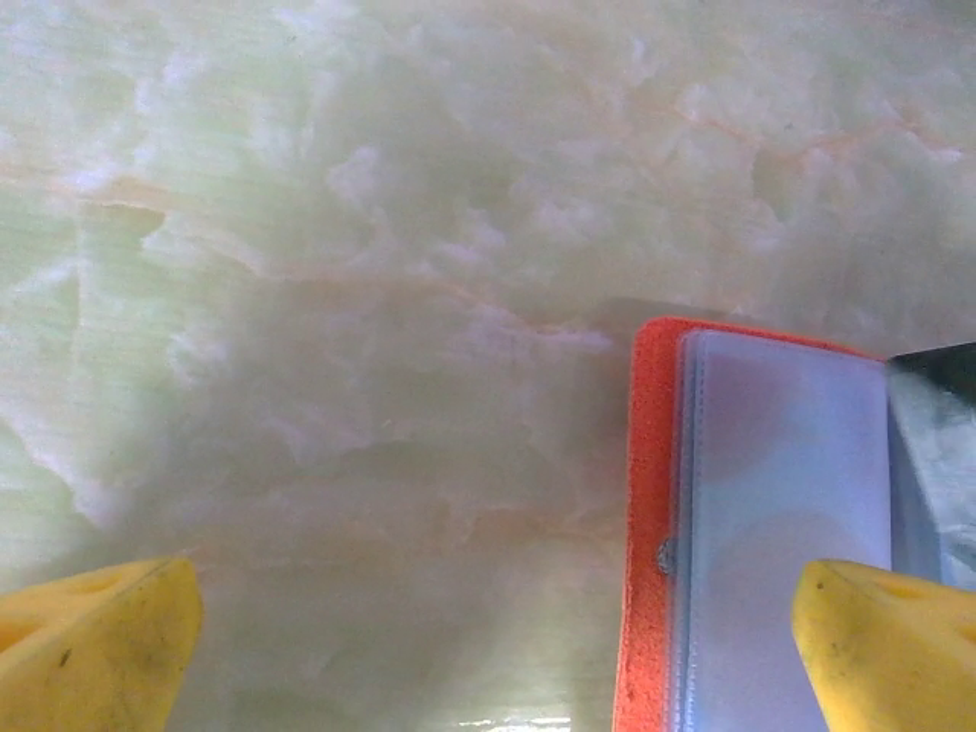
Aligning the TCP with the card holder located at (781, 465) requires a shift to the right.
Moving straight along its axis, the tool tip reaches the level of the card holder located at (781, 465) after 4 centimeters.
